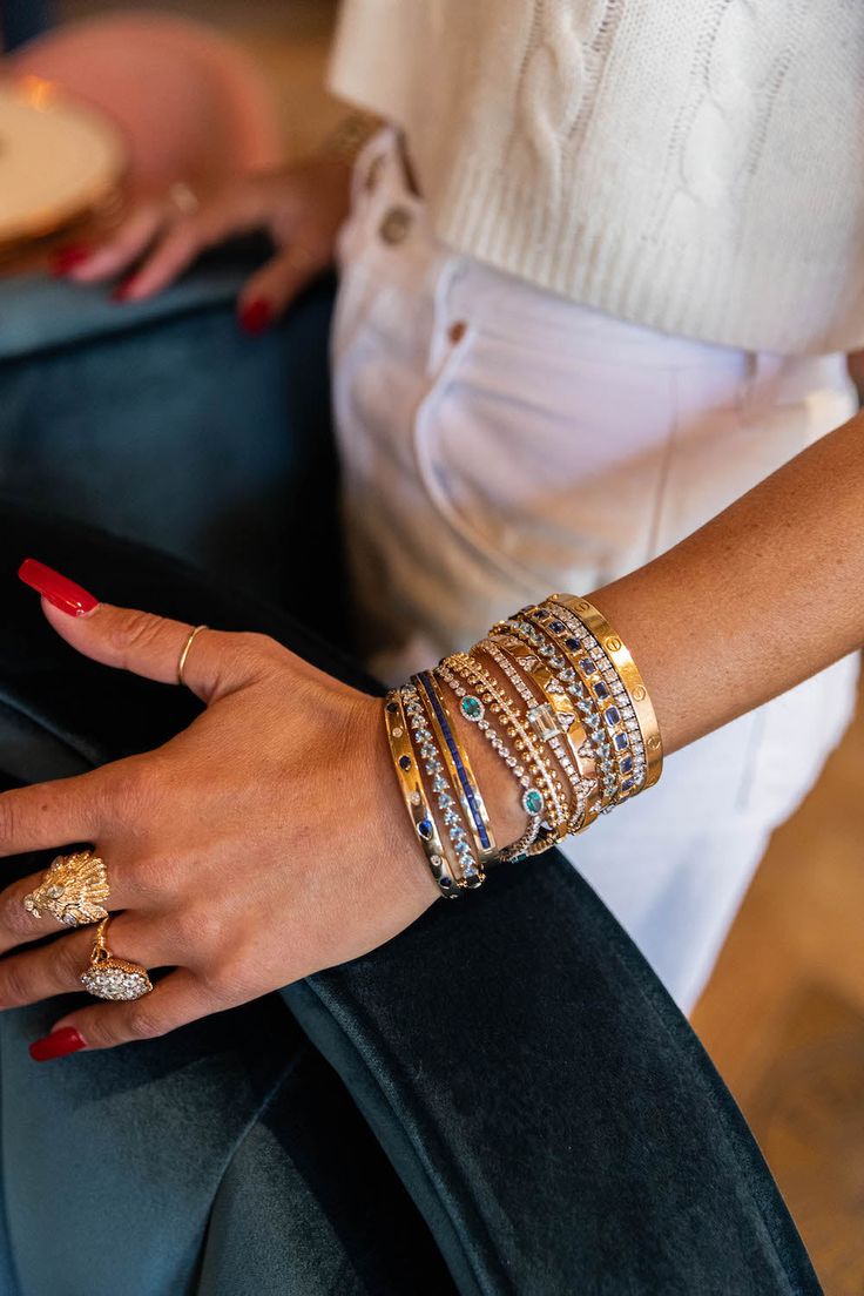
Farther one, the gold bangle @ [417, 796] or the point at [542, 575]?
The point at [542, 575] is further away.
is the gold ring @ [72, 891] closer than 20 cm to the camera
No
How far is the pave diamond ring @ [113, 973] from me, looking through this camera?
I'd say 47.0 cm.
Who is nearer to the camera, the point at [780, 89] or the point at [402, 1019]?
That's the point at [402, 1019].
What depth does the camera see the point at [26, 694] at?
About 50.3 cm.
